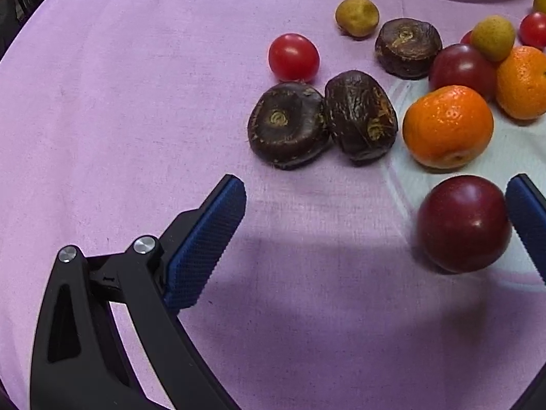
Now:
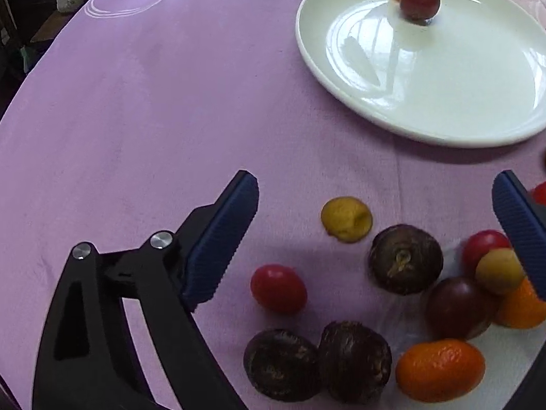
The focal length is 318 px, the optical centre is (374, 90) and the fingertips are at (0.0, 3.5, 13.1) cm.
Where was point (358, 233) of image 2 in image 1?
[368, 22]
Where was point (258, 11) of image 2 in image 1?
out of view
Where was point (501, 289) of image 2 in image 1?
[497, 54]
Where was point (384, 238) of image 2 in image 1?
[389, 24]
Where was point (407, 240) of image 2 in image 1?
[409, 23]
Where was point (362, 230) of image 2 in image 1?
[370, 20]
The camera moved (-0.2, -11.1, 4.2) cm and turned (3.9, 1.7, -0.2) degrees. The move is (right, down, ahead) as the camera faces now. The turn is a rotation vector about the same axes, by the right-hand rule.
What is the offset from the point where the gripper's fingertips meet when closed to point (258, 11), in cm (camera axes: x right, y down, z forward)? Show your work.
Same point in image 1: out of view, so can't triangulate
Estimated depth ≈ 30.8 cm
Right of the camera ≈ -12.0 cm
Down from the camera ≈ -8.2 cm
From the fingertips = (right, down, depth) − fingertips = (-12.0, -8.2, 30.8) − (0.0, 3.5, 13.1) = (-12.0, -11.7, 17.7) cm
Is that point where the fingertips would close? no
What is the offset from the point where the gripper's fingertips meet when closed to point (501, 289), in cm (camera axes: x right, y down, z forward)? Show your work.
Same point in image 1: (497, 54)
Lens distortion: too large to triangulate
Estimated depth ≈ 12.5 cm
Right of the camera ≈ 6.3 cm
Down from the camera ≈ 9.8 cm
From the fingertips = (right, down, depth) − fingertips = (6.3, 9.8, 12.5) − (0.0, 3.5, 13.1) = (6.3, 6.3, -0.6) cm
Is that point where the fingertips would close? no
